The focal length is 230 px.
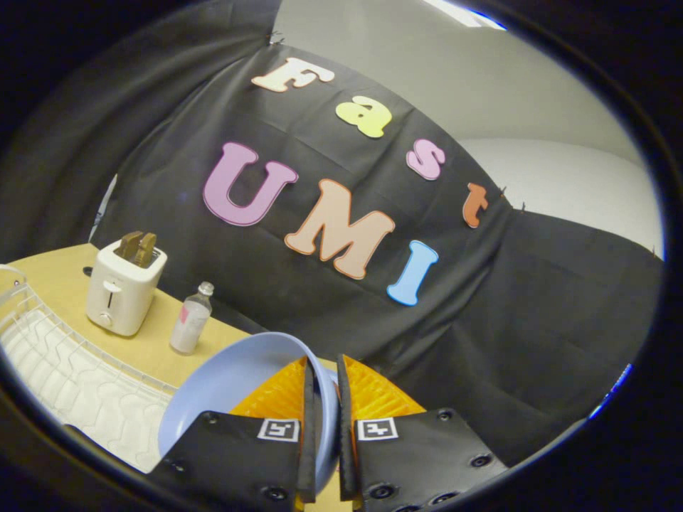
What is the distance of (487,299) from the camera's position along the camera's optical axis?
3.532 ft

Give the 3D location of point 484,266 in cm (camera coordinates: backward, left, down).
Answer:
(-116.9, -82.9, 5.8)

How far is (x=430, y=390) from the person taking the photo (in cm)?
92.3

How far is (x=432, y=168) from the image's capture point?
3.399 ft

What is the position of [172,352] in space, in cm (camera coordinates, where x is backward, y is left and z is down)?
(-36.9, 36.9, 24.1)

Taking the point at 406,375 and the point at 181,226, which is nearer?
the point at 181,226

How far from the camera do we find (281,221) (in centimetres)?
81.4

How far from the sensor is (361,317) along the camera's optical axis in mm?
936

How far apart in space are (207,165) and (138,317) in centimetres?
65.5

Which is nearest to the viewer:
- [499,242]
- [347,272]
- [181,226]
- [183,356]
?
[183,356]

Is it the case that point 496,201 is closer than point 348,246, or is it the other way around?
point 348,246

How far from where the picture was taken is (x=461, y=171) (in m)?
1.103

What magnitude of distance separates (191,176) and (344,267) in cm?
71.6

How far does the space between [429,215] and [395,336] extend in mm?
649

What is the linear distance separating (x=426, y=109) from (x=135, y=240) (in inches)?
123.78

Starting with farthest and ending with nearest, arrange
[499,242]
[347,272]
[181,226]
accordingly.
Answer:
[499,242], [347,272], [181,226]

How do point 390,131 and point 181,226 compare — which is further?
point 390,131

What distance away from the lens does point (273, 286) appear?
0.819m

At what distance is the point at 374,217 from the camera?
0.930 meters

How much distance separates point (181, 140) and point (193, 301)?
752 mm

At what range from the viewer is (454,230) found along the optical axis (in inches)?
43.01

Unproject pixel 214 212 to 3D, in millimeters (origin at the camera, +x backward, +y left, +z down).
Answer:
(-729, 448, -181)

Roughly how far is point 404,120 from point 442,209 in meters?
0.562
